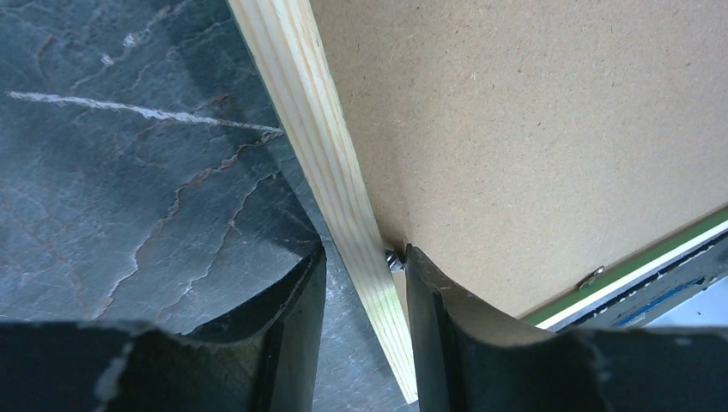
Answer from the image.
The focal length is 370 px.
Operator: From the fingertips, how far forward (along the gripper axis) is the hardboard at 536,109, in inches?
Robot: 1.4
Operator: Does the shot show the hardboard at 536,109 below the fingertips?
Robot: no
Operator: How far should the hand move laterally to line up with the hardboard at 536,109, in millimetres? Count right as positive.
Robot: +64
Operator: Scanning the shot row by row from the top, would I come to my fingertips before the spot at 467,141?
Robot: no
